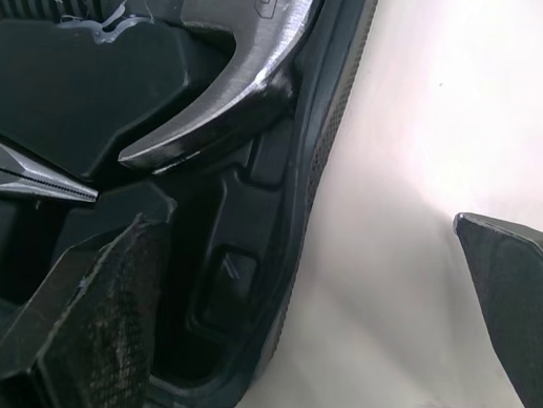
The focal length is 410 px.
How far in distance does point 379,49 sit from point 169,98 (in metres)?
0.062

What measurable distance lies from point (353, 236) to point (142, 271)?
0.058 meters

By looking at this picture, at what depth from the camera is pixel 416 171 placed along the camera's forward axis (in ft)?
0.361

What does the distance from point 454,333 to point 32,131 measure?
0.129 m

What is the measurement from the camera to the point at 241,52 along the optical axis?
0.093m

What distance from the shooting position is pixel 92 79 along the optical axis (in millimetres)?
116

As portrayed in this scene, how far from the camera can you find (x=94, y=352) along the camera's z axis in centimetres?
6.2

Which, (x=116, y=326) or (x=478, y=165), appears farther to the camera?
(x=478, y=165)

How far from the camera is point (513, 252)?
0.075 m

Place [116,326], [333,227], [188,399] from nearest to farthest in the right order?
[116,326] → [188,399] → [333,227]

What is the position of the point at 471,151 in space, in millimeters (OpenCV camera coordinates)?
(53, -14, 107)

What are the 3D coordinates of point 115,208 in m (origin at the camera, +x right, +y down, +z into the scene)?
(-0.042, 0.001, 0.111)

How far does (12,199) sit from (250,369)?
86 millimetres

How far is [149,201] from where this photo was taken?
0.353ft

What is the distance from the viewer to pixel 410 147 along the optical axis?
0.111 meters

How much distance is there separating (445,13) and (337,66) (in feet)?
0.156

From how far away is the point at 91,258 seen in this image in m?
0.068

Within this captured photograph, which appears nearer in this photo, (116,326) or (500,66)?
(116,326)

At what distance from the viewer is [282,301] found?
3.79 inches

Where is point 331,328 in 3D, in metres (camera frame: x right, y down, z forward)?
(0.016, 0.033, 0.112)

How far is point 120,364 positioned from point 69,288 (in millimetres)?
16

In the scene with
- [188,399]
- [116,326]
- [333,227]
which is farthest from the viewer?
[333,227]

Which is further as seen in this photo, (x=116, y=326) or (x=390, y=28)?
(x=390, y=28)
